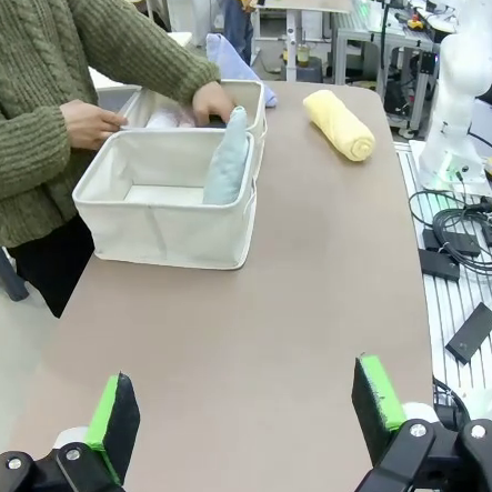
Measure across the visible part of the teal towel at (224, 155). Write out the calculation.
Actual span ≈ 5.4 cm
Edges: (213, 153), (244, 160)
Span in pixels = sqrt((244 - 213)^2 + (160 - 153)^2) = 32 px
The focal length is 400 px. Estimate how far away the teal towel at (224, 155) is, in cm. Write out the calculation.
Distance from the camera = focal length * actual span / span in pixels = 400 * 5.4 / 32 = 67.5 cm
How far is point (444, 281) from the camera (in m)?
0.778
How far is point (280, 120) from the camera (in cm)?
97.9
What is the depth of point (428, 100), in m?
2.356
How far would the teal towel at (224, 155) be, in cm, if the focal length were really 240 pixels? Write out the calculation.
Distance from the camera = focal length * actual span / span in pixels = 240 * 5.4 / 32 = 40.5 cm
